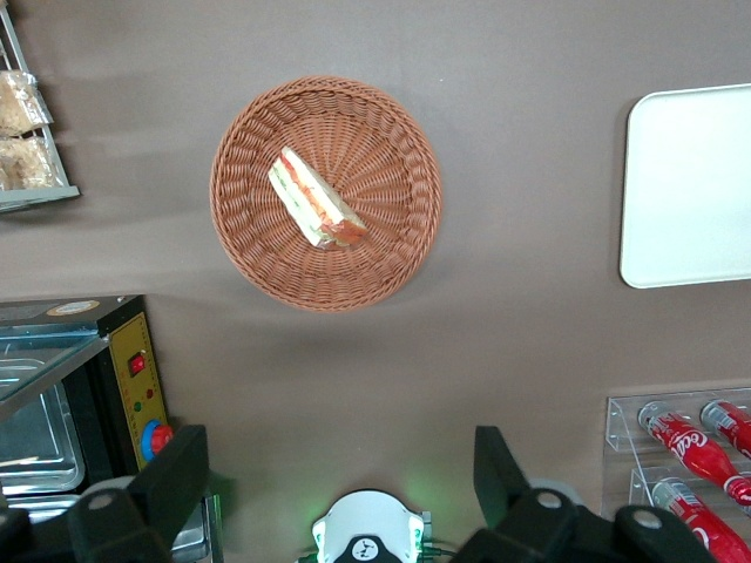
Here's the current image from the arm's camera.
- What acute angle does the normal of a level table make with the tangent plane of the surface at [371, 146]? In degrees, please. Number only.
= 89
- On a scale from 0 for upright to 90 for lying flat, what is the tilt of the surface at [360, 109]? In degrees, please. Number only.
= 32
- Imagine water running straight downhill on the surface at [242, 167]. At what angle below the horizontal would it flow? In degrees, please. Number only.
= 53
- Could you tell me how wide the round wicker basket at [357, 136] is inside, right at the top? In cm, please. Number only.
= 27.4
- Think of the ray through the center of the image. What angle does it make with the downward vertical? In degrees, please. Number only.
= 15
